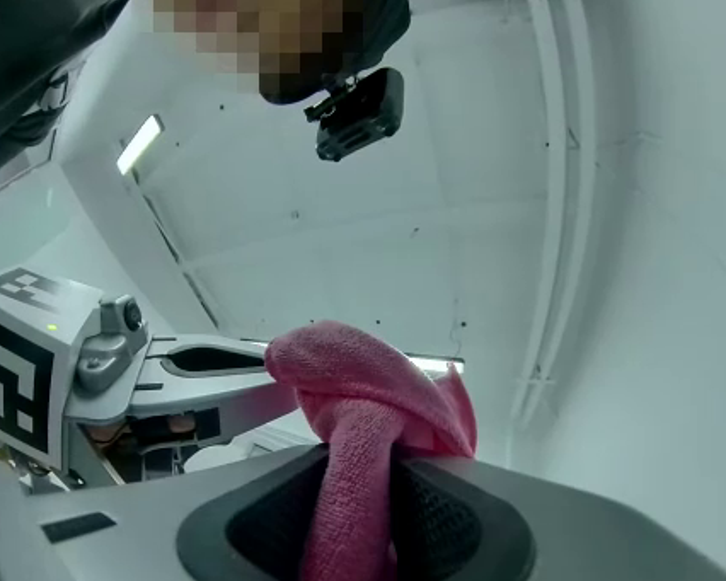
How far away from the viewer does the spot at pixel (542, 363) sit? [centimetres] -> 199.2 cm
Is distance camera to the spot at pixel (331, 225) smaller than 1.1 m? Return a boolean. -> false
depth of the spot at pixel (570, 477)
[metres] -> 1.549 m
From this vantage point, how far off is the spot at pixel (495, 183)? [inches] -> 74.3 in
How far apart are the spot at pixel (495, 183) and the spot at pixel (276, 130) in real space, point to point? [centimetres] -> 203.7 cm
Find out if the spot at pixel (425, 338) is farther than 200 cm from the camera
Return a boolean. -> true
